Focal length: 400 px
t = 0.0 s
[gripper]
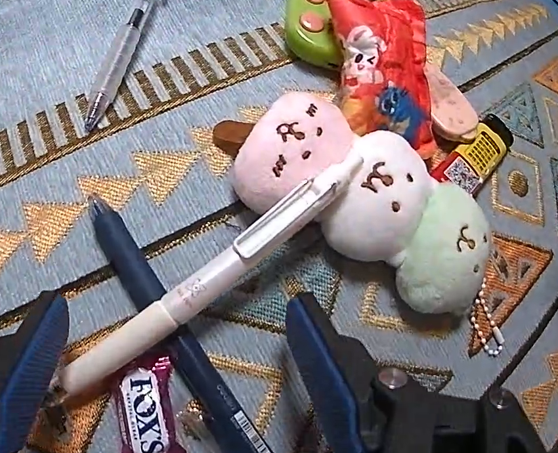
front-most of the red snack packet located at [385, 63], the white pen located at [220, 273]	The white pen.
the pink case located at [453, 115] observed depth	18.8 centimetres.
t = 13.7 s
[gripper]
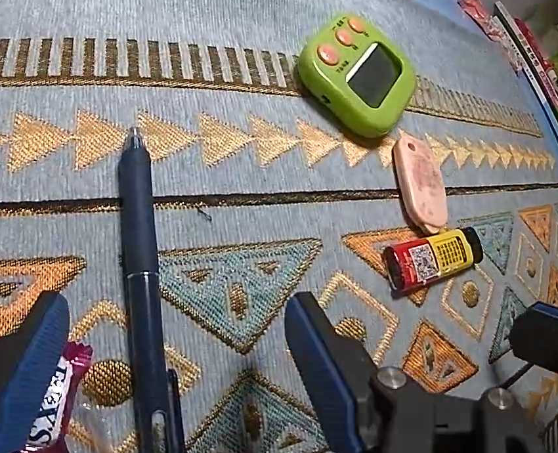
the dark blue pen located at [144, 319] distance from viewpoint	12.3 centimetres.
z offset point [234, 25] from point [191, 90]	2.8 centimetres.
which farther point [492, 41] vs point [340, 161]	Point [492, 41].
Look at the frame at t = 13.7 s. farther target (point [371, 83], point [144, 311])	Point [371, 83].
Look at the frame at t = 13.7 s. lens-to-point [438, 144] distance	25.6 centimetres.
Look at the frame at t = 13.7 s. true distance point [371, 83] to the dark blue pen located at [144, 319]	16.6 centimetres.
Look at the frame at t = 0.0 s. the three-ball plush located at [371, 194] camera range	14.2 centimetres.
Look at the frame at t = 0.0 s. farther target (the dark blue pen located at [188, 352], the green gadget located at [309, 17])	The green gadget.
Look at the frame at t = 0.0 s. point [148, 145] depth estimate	16.3 centimetres.
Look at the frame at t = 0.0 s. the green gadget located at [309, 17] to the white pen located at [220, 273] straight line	13.8 centimetres.
